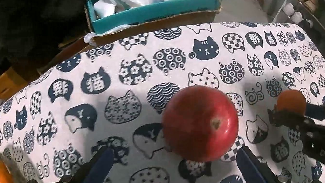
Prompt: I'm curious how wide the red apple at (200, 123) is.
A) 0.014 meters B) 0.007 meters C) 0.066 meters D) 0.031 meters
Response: C

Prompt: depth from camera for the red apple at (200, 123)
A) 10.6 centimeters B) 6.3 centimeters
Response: A

